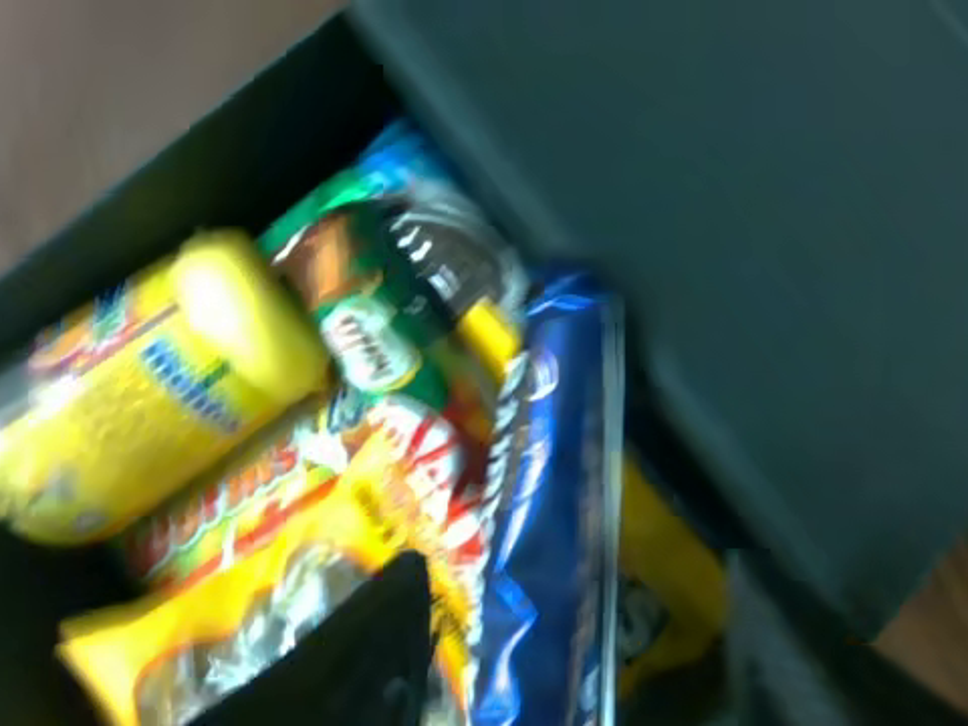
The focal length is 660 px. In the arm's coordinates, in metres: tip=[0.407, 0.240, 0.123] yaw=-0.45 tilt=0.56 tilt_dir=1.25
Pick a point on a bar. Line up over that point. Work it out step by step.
Bar: pixel (559, 505)
Going straight down, the gripper lands at: (584, 556)
Offset right in the image ≈ -0.006 m
Offset up in the image ≈ 0.009 m
Image right, in the arm's axes = (cos(yaw), sin(yaw)) = (cos(-0.45), sin(-0.45)) = (0.900, -0.435)
Image up, in the arm's axes = (-sin(yaw), cos(yaw)) = (0.435, 0.900)
Move = offset right × image right + offset up × image up = -0.006 × (0.900, -0.435) + 0.009 × (0.435, 0.900) = (-0.001, 0.011) m
New position = tip + move = (0.407, 0.240) + (-0.001, 0.011) = (0.406, 0.251) m
Length of the move = √((-0.001)² + 0.011²) = 0.011 m
Already lined up (within 0.02 m)? 0.011 < 0.02, so yes
